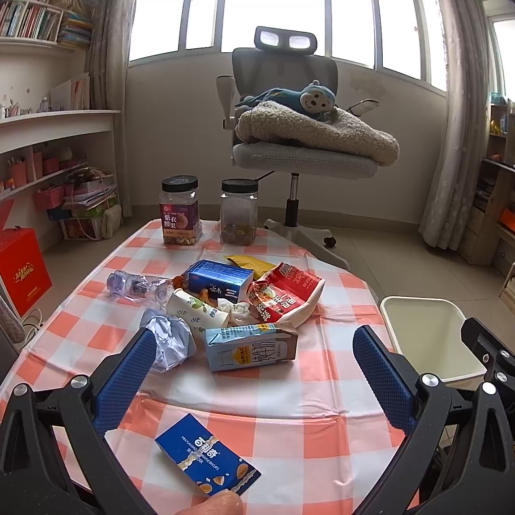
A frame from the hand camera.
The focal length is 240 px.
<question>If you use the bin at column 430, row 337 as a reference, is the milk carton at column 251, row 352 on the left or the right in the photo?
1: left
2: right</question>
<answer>1</answer>
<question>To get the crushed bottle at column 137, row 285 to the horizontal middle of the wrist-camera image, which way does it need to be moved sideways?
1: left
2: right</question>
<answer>2</answer>
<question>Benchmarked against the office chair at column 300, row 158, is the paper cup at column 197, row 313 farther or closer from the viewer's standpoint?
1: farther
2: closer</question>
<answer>2</answer>
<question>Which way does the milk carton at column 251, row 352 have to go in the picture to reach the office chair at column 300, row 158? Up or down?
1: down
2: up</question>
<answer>2</answer>
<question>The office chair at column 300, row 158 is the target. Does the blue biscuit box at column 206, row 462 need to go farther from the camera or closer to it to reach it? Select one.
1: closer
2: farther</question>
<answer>2</answer>
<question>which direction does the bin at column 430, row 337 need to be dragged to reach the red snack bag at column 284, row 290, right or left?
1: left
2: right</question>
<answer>1</answer>
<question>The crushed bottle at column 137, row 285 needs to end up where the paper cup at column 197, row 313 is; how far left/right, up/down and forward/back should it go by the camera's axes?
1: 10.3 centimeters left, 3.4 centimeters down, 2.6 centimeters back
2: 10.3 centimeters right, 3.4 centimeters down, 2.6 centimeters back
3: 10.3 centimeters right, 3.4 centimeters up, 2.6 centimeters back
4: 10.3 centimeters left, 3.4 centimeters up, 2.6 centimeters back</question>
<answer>2</answer>
